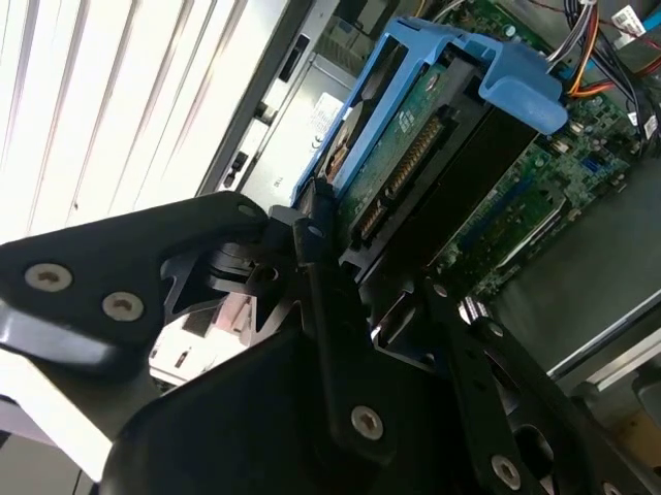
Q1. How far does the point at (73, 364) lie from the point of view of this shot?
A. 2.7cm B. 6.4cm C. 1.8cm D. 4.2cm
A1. B.

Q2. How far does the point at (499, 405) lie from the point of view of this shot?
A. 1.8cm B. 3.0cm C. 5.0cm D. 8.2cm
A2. D.

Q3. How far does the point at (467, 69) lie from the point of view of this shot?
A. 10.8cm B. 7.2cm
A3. A.

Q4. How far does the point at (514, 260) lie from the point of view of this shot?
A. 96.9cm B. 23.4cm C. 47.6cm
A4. C.

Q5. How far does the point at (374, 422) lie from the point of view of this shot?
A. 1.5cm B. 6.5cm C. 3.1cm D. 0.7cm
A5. B.

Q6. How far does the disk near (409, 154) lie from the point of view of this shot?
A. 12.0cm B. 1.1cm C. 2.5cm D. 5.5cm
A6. A.

